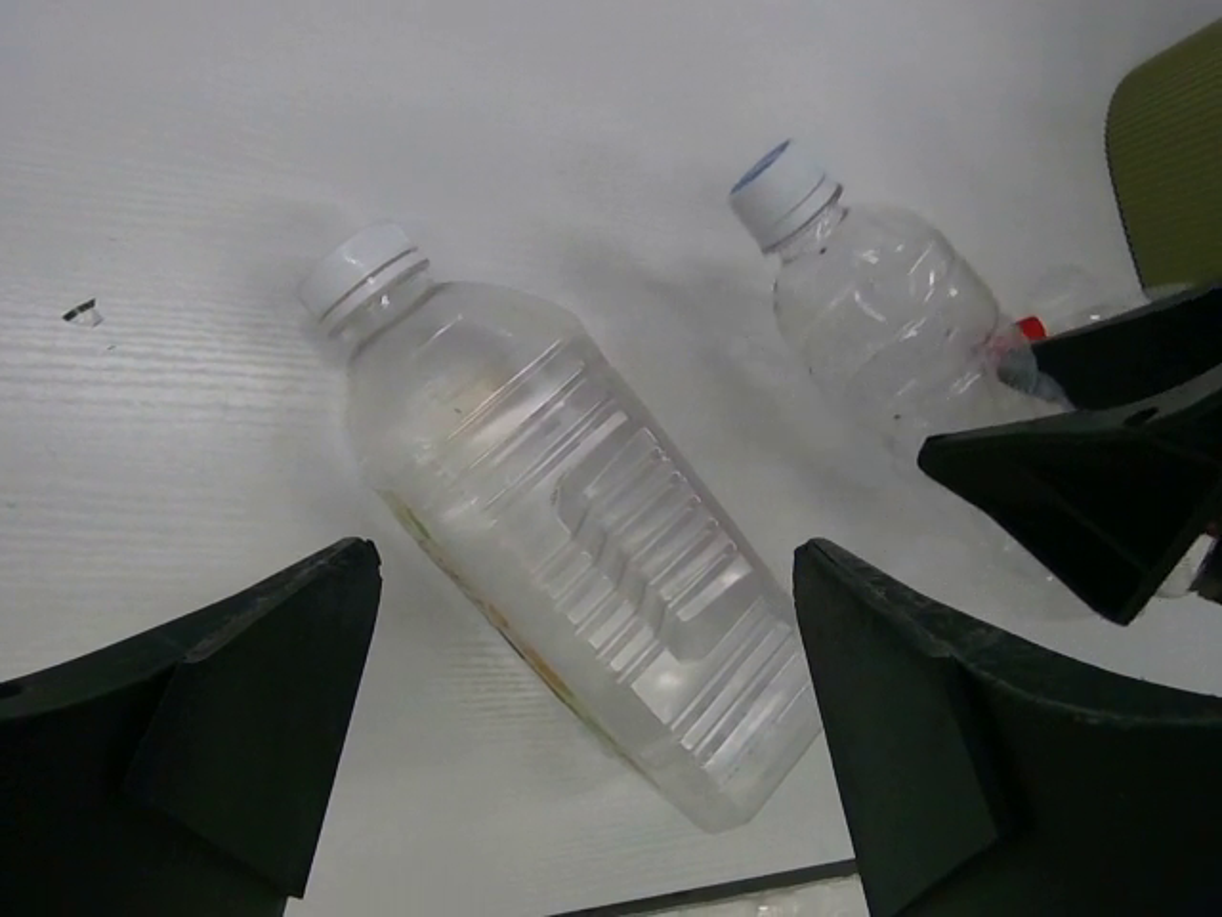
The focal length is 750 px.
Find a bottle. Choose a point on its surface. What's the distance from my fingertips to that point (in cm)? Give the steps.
Where the fingertips would meet: pixel (587, 550), depth ≈ 14.9 cm
Bottle: pixel (499, 434), depth ≈ 21.9 cm
Ahead = object depth - fingertip depth = 21.9 - 14.9 = 7.0 cm
Right of the fingertips ≈ -2.8 cm
Down from the fingertips ≈ -2.6 cm
Distance = √(ahead² + right² + down²) = √(7.0² + (-2.8)² + (-2.6)²) = 8.0 cm
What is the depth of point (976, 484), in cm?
24.1
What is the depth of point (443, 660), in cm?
28.7
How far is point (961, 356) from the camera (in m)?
0.244
